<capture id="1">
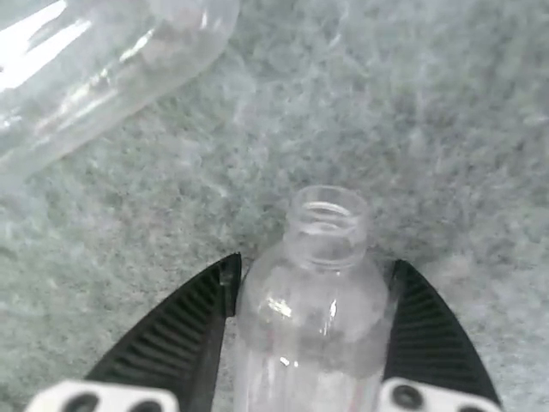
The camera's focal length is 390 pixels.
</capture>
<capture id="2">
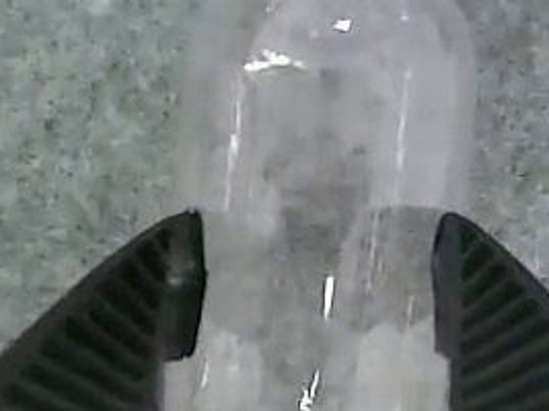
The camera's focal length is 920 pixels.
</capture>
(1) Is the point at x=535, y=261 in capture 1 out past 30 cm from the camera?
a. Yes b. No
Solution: b
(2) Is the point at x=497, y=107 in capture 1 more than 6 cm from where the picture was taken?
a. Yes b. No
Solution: a
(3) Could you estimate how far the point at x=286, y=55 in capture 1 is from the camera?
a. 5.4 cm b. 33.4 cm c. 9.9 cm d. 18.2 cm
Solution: c
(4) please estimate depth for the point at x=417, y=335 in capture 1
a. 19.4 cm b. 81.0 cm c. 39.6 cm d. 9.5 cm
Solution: d
